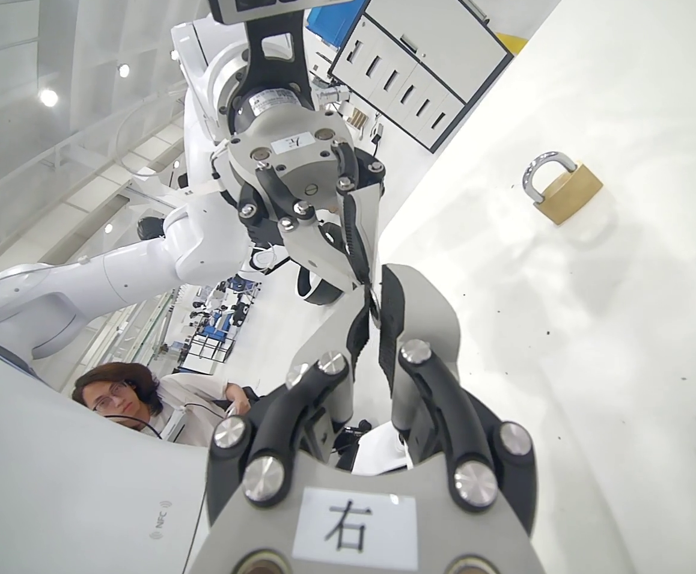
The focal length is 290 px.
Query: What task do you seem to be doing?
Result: Apparently passing a small object between two grippers
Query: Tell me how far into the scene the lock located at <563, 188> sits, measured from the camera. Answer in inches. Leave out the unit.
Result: 8.4
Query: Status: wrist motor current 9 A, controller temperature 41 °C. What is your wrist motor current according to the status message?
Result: 9 A
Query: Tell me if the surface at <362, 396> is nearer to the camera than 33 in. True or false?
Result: False
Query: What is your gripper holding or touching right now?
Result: Your fingertips appear to be on a small, thin, dark object, right at the other gripper's fingertips.
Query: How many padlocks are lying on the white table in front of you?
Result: There is one padlock on the table.
